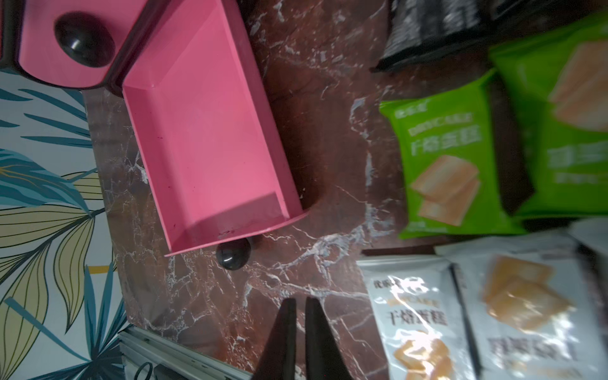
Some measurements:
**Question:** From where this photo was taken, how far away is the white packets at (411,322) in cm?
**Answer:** 12 cm

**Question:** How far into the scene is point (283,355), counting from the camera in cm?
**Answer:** 6 cm

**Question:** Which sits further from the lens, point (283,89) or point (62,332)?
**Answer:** point (62,332)

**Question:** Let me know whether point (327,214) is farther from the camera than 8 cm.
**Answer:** yes

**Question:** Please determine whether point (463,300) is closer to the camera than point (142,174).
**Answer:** yes

